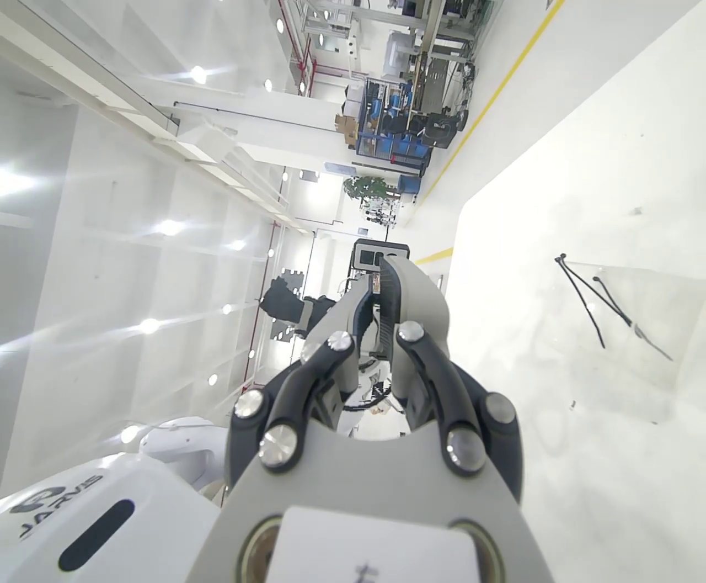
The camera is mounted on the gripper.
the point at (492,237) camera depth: 0.5 metres.
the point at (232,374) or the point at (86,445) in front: The point at (86,445).
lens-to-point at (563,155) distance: 0.4 metres.
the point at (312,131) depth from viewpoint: 5.0 metres.
